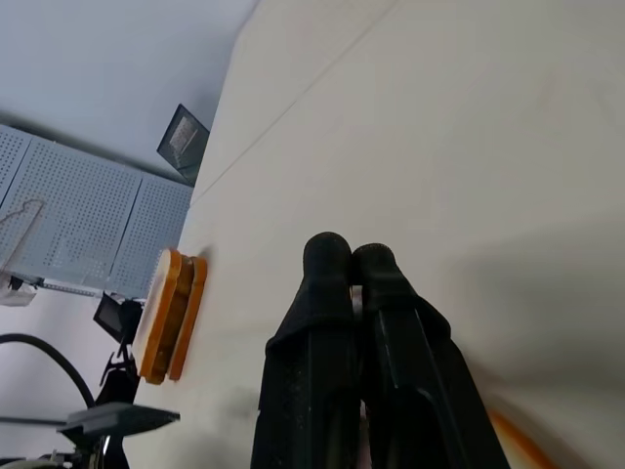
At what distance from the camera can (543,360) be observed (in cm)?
9.9

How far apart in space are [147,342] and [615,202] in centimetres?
41.5

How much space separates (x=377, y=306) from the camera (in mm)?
70

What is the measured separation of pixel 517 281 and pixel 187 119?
1004 millimetres

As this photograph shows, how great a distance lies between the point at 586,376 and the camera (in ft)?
0.293

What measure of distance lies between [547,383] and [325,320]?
6.9 centimetres

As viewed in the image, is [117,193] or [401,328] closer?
[401,328]

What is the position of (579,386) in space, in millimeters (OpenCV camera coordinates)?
(64, 36, 90)

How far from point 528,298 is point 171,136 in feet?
3.691

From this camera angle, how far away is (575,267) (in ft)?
0.325

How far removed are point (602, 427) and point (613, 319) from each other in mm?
24

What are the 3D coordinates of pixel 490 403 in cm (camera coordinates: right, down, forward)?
(5.1, 4.7, 10.7)

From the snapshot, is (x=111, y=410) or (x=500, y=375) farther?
(x=111, y=410)

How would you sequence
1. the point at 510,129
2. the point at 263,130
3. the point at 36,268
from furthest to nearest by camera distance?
the point at 36,268 > the point at 263,130 > the point at 510,129

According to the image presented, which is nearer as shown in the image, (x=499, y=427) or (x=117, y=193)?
(x=499, y=427)

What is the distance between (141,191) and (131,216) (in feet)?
0.307

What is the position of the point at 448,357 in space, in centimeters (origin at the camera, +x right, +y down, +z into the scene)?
(2.4, 2.1, 6.6)

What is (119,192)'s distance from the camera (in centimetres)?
131.7

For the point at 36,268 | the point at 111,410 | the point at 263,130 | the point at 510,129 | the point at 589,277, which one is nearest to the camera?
the point at 589,277

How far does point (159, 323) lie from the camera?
0.414 m

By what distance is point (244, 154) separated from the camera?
0.443 meters

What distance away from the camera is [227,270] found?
0.367 meters

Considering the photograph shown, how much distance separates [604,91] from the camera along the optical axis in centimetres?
10.7
